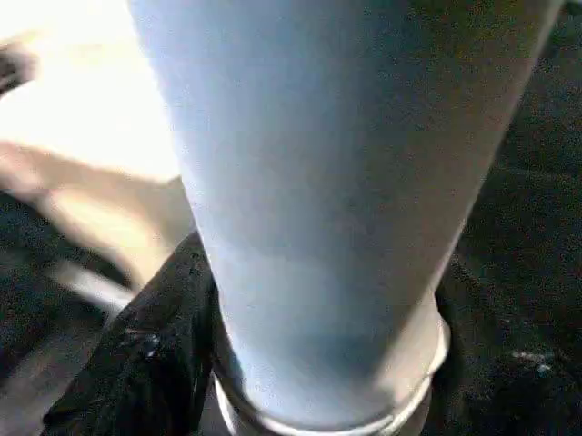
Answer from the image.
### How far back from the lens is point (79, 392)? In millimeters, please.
roughly 57 millimeters

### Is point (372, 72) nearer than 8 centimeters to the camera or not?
yes

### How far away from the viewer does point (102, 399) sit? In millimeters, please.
roughly 56 millimeters

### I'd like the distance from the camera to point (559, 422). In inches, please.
roughly 2.2 inches

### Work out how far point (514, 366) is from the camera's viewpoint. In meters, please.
roughly 0.062 meters

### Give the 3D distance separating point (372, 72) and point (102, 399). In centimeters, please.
roughly 6.1 centimeters

